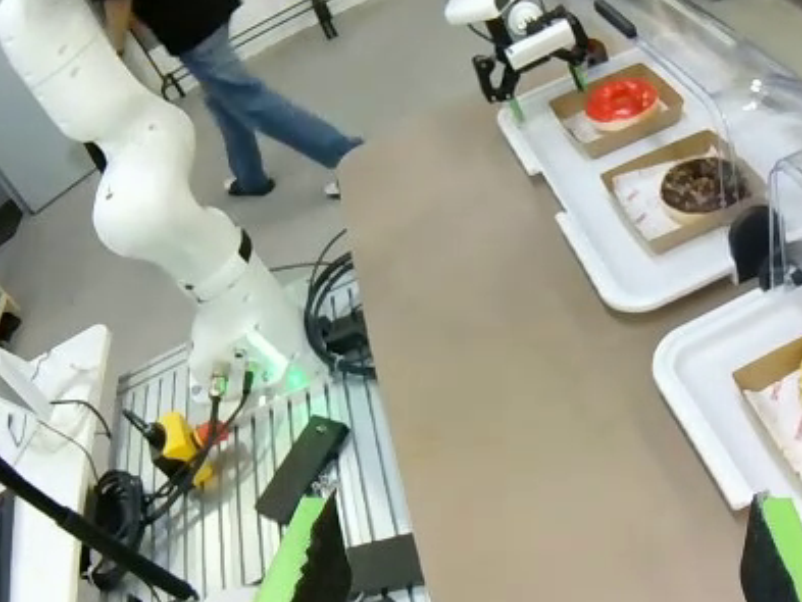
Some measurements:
The red-iced donut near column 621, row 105 never gets reached by a sideways scan starting at the image centre if the scan goes which way, right or left?
Options: left | right
left

To bring the red-iced donut to the middle of the view, should the image content be dragged right or left?
Options: right | left
left

